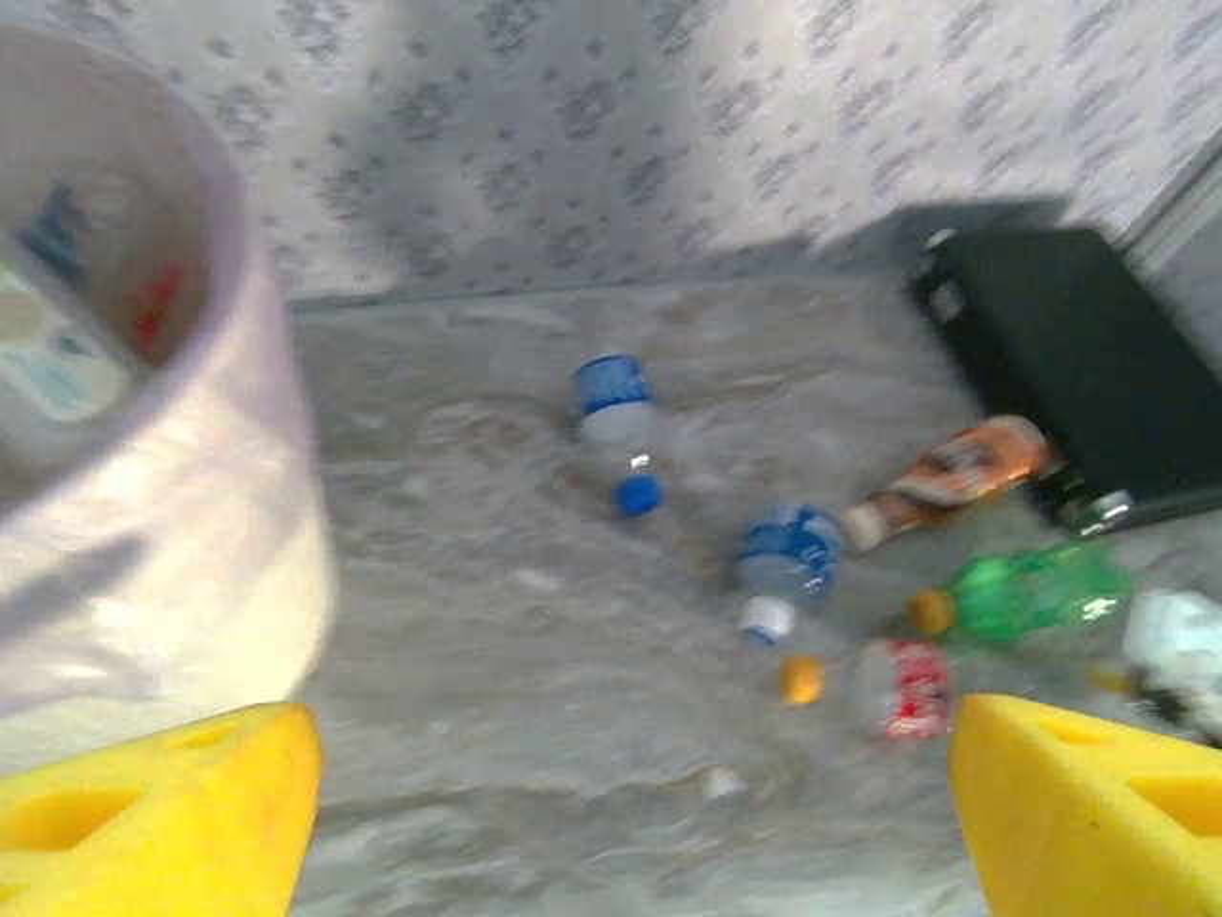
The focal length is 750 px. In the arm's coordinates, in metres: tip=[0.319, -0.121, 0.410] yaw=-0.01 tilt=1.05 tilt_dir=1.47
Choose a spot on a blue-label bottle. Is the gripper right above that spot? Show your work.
Blue-label bottle: pixel (783, 562)
Where the gripper would land: (524, 911)
Gap right in the image ≈ 0.152 m
Gap up in the image ≈ 0.196 m
Image right, in the arm's axes = (cos(yaw), sin(yaw)) = (cos(-0.01), sin(-0.01)) = (1.000, -0.010)
Image up, in the arm's axes = (-sin(yaw), cos(yaw)) = (0.010, 1.000)
Move = gap right × image right + gap up × image up = 0.152 × (1.000, -0.010) + 0.196 × (0.010, 1.000) = (0.154, 0.194) m
New position = tip + move = (0.319, -0.121) + (0.154, 0.194) = (0.473, 0.073) m
Length of the move = √(0.154² + 0.194²) = 0.248 m
Lined up (within 0.02 m)? 0.248 ≥ 0.02, so no
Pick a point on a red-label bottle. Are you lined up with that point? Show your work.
Red-label bottle: pixel (915, 690)
Where the gripper would land: (524, 911)
Gap right in the image ≈ 0.227 m
Gap up in the image ≈ 0.114 m
Image right, in the arm's axes = (cos(yaw), sin(yaw)) = (cos(-0.01), sin(-0.01)) = (1.000, -0.010)
Image up, in the arm's axes = (-sin(yaw), cos(yaw)) = (0.010, 1.000)
Move = gap right × image right + gap up × image up = 0.227 × (1.000, -0.010) + 0.114 × (0.010, 1.000) = (0.228, 0.112) m
New position = tip + move = (0.319, -0.121) + (0.228, 0.112) = (0.547, -0.009) m
Length of the move = √(0.228² + 0.112²) = 0.254 m
Lined up (within 0.02 m)? 0.254 ≥ 0.02, so no
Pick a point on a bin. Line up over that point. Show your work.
Bin: pixel (251, 497)
Where the gripper would land: (524, 911)
Gap right in the image ≈ -0.110 m
Gap up in the image ≈ 0.109 m
Image right, in the arm's axes = (cos(yaw), sin(yaw)) = (cos(-0.01), sin(-0.01)) = (1.000, -0.010)
Image up, in the arm's axes = (-sin(yaw), cos(yaw)) = (0.010, 1.000)
Move = gap right × image right + gap up × image up = -0.110 × (1.000, -0.010) + 0.109 × (0.010, 1.000) = (-0.109, 0.110) m
New position = tip + move = (0.319, -0.121) + (-0.109, 0.110) = (0.210, -0.011) m
Length of the move = √((-0.109)² + 0.110²) = 0.155 m
Lined up before the move (within 0.02 m)? 0.155 ≥ 0.02, so no
